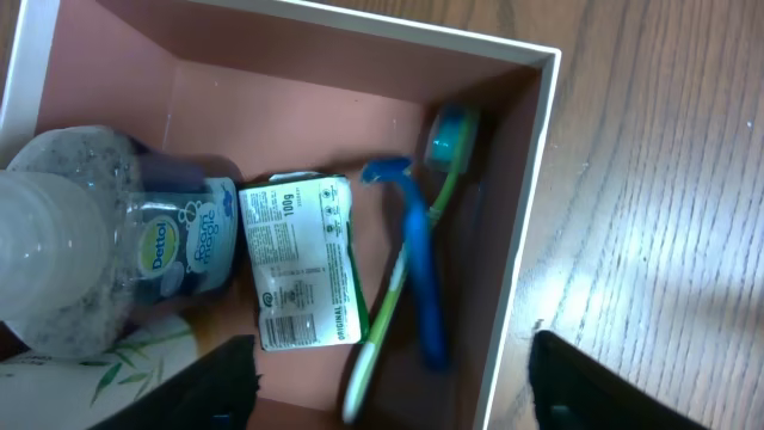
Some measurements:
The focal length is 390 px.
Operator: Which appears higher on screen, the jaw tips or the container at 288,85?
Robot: the container at 288,85
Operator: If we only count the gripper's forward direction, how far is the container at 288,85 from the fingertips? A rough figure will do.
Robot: 17 cm
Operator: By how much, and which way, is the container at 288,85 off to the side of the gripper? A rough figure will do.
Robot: 6 cm left
